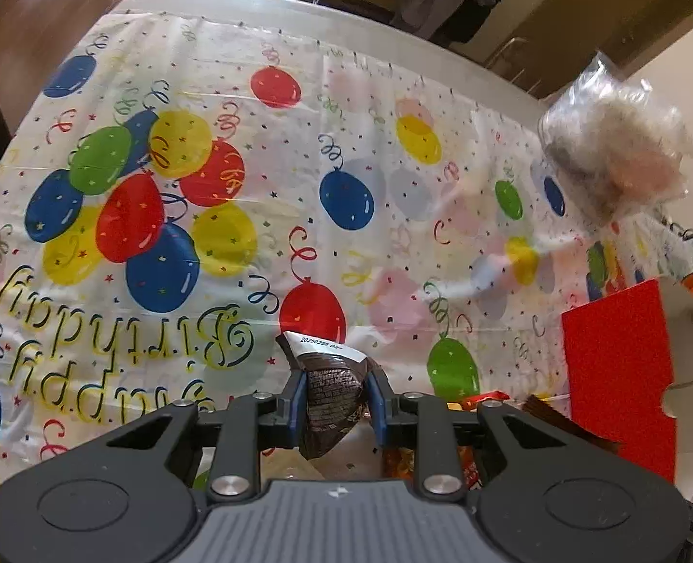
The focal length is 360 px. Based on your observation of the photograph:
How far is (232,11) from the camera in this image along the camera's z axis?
0.27m

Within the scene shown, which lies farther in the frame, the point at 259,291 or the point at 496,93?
the point at 496,93

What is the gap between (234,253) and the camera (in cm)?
19.8

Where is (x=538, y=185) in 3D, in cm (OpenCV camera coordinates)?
(21.8, -11.1, 36.0)

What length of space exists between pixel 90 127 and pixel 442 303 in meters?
0.27

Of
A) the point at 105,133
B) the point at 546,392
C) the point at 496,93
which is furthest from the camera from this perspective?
the point at 496,93

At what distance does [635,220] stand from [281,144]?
2.125 feet

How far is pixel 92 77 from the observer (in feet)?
0.63

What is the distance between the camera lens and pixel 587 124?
338 millimetres

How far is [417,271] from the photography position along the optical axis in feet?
0.81

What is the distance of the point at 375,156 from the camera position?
10.53 inches

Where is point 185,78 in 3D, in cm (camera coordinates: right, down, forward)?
(-12.0, -15.4, 22.2)

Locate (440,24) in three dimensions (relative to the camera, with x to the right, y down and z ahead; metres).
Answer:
(0.467, -1.263, 1.407)

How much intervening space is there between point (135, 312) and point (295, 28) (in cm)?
30.0

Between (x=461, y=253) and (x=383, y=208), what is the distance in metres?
0.07

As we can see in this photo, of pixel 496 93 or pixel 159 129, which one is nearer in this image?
pixel 159 129

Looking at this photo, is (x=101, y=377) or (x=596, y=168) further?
(x=596, y=168)

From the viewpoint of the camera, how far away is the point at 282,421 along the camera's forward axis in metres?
0.10

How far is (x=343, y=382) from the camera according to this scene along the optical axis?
137 mm

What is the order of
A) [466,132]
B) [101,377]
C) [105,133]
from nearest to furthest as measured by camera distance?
1. [101,377]
2. [105,133]
3. [466,132]

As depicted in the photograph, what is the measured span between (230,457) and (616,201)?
534mm

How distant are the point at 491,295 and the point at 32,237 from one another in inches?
12.66

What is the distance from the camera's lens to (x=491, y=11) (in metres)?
1.50
